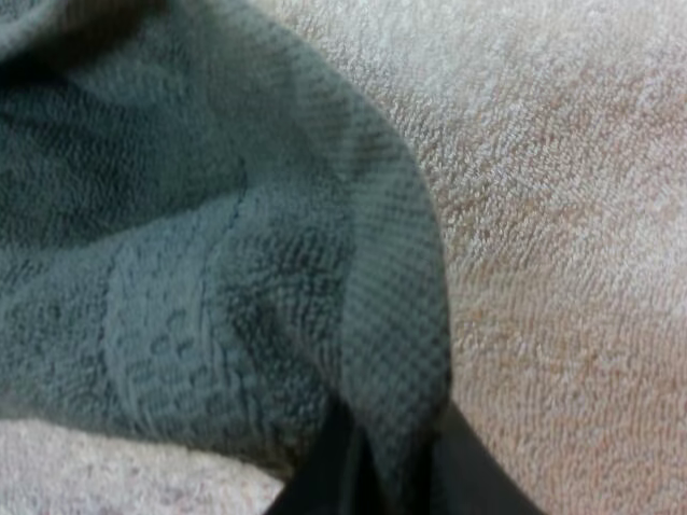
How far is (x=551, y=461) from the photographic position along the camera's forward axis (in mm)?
209

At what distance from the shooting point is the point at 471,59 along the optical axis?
0.700ft

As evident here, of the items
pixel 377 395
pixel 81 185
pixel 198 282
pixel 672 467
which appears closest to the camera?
pixel 377 395

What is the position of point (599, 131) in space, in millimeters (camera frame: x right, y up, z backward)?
(82, 40, -212)

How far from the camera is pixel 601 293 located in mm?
211

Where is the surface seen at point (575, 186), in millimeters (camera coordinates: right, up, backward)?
(75, 23, -212)

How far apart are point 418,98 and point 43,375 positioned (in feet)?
0.448

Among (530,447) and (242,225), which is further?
(530,447)

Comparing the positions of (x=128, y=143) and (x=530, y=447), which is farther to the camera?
(x=530, y=447)

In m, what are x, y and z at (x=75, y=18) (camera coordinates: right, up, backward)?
(-0.063, 0.056, -0.158)

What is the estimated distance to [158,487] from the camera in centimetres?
16.1

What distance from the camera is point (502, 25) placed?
213 millimetres

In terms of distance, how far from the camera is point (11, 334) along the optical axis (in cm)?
14.8

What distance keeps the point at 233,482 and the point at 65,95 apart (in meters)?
0.102

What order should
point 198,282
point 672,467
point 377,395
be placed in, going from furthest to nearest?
point 672,467 > point 198,282 > point 377,395

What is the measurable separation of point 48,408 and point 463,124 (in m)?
0.145

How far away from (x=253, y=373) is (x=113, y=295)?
0.141 feet

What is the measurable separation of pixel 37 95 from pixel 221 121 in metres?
0.046

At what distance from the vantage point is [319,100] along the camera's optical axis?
14.3cm

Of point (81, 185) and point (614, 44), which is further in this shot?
point (614, 44)

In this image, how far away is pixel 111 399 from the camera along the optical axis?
139mm

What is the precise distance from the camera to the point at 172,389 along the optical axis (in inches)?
5.21

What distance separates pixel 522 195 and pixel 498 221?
0.038 feet
